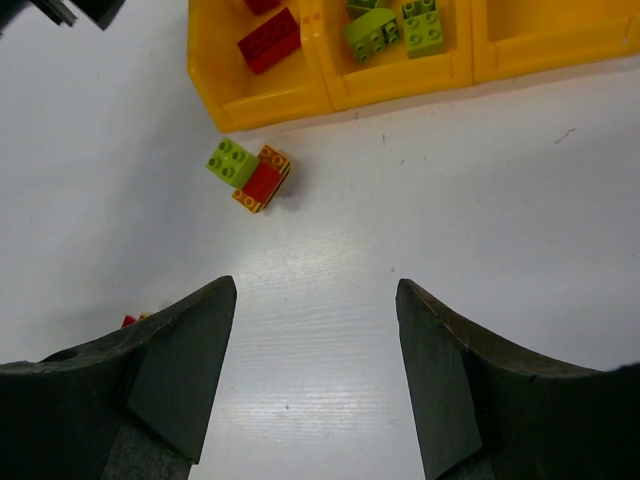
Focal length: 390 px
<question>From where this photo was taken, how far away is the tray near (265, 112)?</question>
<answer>Around 36 cm.</answer>
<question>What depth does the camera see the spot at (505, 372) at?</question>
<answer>Around 6 cm.</answer>
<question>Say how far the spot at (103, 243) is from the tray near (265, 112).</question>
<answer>Around 25 cm.</answer>
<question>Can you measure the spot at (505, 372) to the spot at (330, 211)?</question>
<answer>Around 31 cm.</answer>
